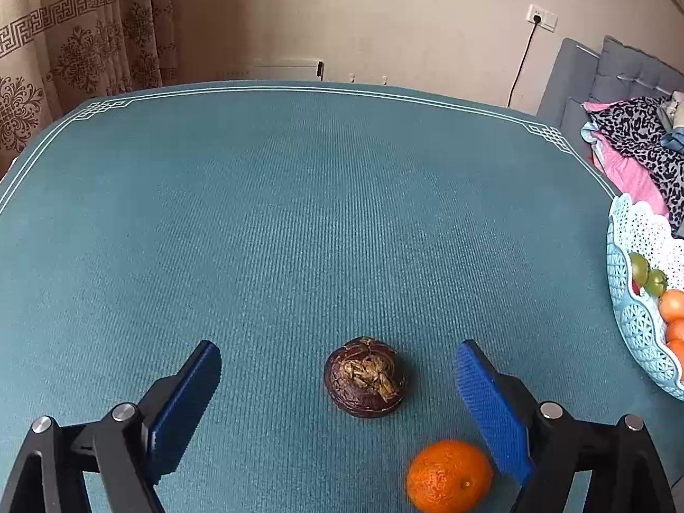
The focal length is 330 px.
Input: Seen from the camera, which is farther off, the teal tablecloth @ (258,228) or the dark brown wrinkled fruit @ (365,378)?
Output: The teal tablecloth
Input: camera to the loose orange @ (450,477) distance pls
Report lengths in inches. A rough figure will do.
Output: About 4 inches
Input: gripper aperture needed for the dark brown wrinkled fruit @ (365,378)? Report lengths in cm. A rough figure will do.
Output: About 4 centimetres
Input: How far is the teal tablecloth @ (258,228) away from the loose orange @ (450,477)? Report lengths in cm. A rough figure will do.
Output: About 18 centimetres
